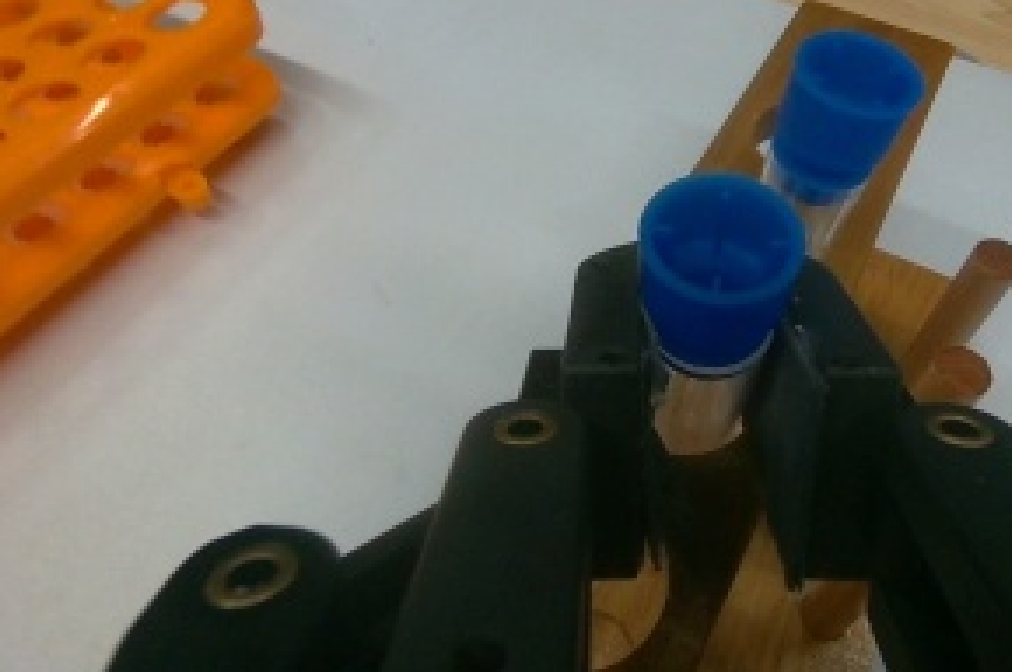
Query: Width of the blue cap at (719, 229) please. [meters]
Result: 0.013
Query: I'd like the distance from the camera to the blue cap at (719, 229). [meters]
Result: 0.069
